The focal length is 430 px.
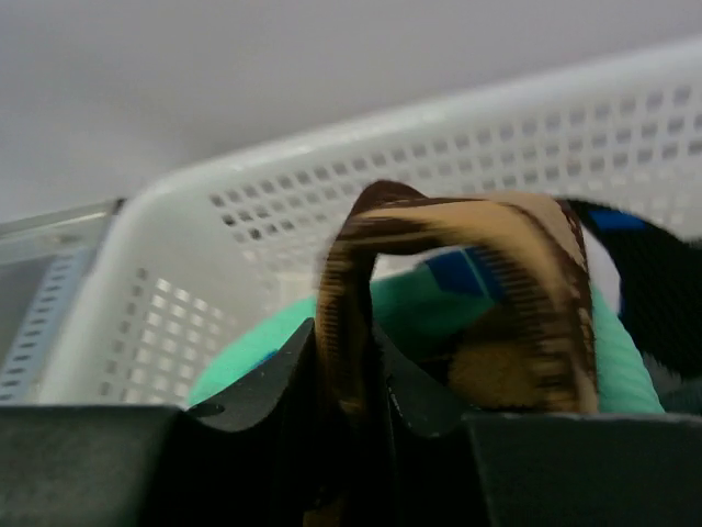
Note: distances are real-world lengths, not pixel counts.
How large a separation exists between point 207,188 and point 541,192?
6.99 inches

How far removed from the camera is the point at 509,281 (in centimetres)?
9.4

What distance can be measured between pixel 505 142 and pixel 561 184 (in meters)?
0.041

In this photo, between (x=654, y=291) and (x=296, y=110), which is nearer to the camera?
(x=654, y=291)

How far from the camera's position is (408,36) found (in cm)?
28.3

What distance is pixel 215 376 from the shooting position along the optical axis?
0.580 feet

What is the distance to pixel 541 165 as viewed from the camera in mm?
212

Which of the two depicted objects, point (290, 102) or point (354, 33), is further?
point (290, 102)

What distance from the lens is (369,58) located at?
11.64 inches

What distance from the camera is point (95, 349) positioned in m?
0.195

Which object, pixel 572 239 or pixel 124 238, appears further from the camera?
pixel 124 238

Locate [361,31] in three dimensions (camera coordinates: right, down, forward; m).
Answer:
(0.007, -0.155, 0.280)

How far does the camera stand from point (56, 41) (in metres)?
0.290

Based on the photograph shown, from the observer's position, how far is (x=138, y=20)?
277mm

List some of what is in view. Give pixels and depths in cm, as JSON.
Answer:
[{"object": "brown check sock", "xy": [540, 286], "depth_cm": 9.1}]

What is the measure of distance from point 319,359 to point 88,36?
1.000 ft

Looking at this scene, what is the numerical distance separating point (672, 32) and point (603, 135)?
150mm

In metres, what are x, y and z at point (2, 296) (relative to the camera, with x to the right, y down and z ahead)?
(-0.332, 0.028, 0.405)
